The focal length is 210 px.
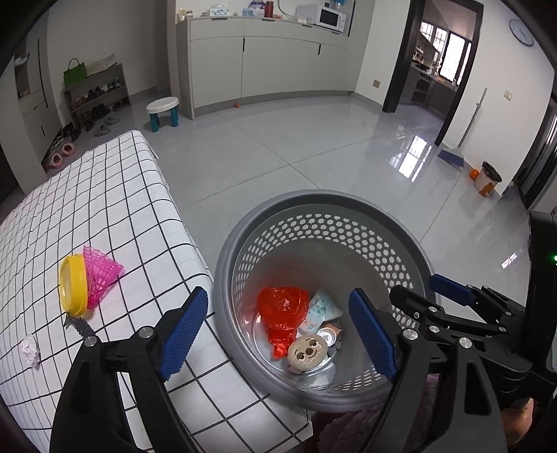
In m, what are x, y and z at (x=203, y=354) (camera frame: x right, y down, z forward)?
(-0.070, 0.111, 0.166)

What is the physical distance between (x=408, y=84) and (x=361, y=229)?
12.321ft

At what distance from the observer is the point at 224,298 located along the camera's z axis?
177 millimetres

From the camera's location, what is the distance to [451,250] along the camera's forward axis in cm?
84.9

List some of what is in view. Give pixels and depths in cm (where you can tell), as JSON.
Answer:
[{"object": "small tin can", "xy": [326, 336], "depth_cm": 38.3}, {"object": "checked tablecloth", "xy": [104, 209], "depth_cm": 25.5}, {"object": "pale wrapper", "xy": [322, 308], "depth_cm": 40.0}, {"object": "red plastic bag", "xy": [284, 308], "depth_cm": 34.9}, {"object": "grey perforated basket", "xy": [324, 209], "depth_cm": 29.7}, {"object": "crumpled white scrap", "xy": [30, 350]}]

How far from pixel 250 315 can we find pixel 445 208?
4.433 ft

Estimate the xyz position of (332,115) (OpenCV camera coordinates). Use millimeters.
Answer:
(479, -1040, 1641)

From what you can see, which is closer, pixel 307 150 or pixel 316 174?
pixel 316 174

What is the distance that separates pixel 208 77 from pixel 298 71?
891 mm

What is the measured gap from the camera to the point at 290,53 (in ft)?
4.522

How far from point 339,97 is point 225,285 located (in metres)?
2.656

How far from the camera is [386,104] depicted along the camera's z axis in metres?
1.974

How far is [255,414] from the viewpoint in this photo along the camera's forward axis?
0.136 m

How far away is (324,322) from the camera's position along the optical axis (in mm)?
400

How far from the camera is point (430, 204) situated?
104.5 centimetres

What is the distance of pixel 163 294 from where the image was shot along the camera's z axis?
0.196m

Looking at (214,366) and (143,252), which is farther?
(143,252)

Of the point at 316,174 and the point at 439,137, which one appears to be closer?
the point at 316,174
